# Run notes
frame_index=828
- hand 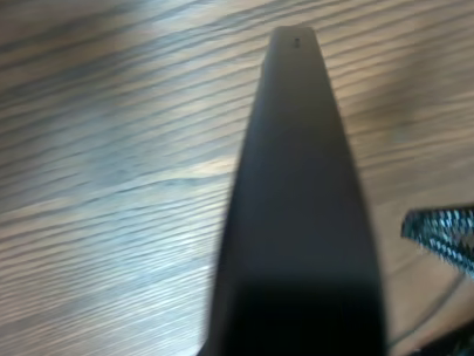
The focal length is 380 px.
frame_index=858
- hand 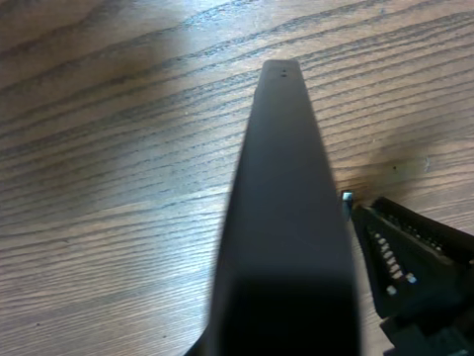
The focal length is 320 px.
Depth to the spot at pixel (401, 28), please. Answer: 7.7 inches.
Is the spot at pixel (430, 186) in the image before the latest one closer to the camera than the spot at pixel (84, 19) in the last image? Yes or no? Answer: No.
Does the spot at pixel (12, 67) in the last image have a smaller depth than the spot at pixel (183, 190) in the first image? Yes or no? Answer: Yes.
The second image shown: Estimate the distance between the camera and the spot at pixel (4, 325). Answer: 9.1 inches.
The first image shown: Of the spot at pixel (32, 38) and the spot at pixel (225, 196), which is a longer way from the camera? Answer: The spot at pixel (225, 196).
